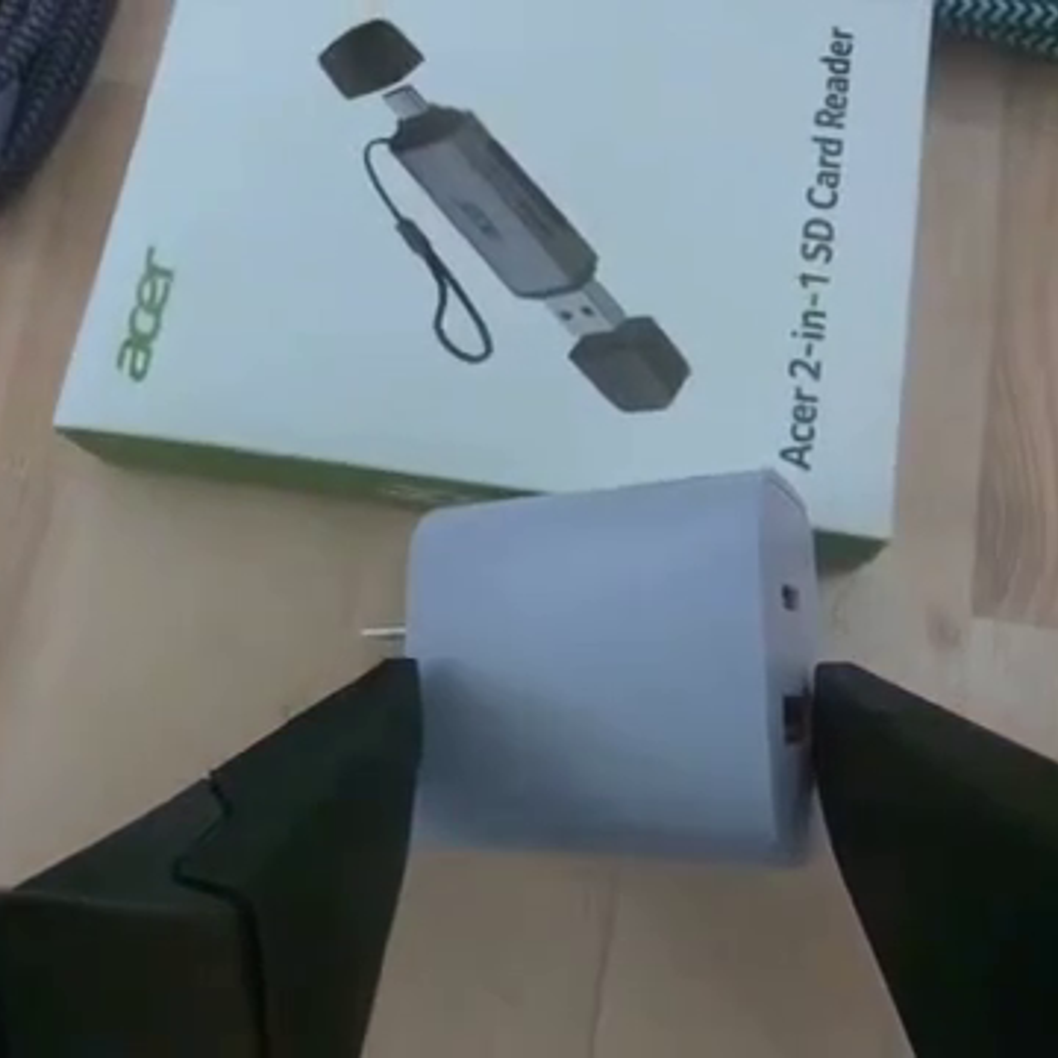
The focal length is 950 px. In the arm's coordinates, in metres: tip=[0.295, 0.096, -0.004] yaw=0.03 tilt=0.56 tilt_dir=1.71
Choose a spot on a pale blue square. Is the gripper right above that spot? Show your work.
Pale blue square: at (606, 706)
Spot straight below the gripper: (618, 692)
Offset right in the picture: about -0.002 m
Offset up in the picture: about -0.001 m
Picture right, in the arm's axes = (cos(yaw), sin(yaw)) = (cos(0.03), sin(0.03)) = (1.000, 0.030)
Picture up, in the arm's axes = (-sin(yaw), cos(yaw)) = (-0.030, 1.000)
Move = offset right * picture right + offset up * picture up = -0.002 * (1.000, 0.030) + (-0.001) * (-0.030, 1.000) = (-0.002, -0.001) m
New position = tip + move = (0.295, 0.096) + (-0.002, -0.001) = (0.293, 0.095) m
Distance to move = sqrt((-0.002)^2 + (-0.001)^2) = 0.002 m
Lined up (within 0.02 m)? 0.002 < 0.02, so yes
